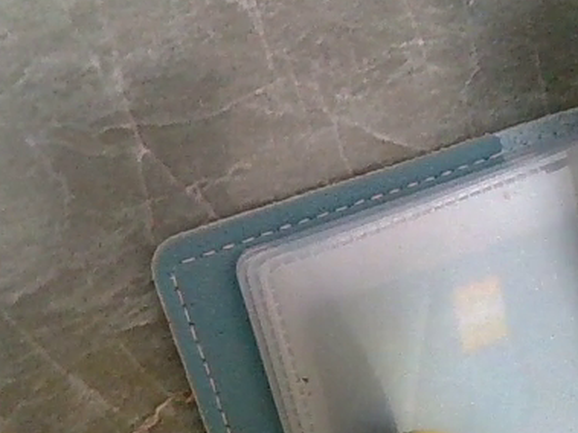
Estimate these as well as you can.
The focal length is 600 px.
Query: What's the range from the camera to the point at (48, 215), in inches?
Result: 3.3 in.
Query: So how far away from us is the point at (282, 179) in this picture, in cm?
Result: 9.3 cm.
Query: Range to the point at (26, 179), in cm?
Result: 8.3 cm.
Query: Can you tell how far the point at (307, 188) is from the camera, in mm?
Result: 94 mm.
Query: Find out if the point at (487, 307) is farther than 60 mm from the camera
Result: Yes.
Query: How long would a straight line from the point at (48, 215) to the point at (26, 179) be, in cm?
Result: 0.6 cm.
